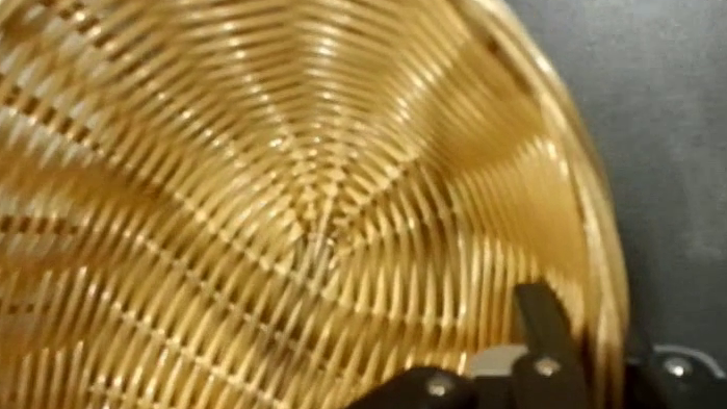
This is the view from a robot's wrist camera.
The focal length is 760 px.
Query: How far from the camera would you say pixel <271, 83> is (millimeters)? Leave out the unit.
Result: 197
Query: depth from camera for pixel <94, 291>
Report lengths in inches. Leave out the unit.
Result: 8.2
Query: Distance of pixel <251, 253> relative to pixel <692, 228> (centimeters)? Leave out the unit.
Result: 11.6
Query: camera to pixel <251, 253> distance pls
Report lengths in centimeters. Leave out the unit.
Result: 20.6
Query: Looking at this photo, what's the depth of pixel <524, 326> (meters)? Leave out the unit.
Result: 0.144
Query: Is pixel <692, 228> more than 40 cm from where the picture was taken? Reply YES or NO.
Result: NO
